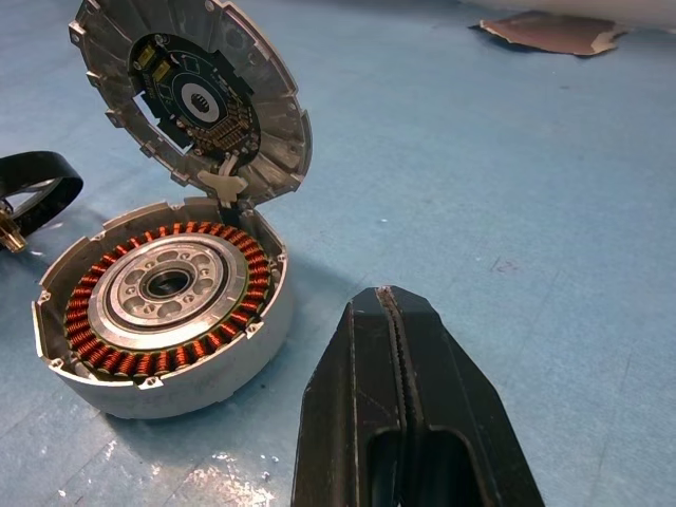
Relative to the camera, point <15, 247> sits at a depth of 22 cm.
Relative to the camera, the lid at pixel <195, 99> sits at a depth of 16 cm.
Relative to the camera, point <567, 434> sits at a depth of 15 cm.
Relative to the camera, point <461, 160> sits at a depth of 27 cm.
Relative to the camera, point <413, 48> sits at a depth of 40 cm.
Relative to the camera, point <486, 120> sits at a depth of 30 cm.
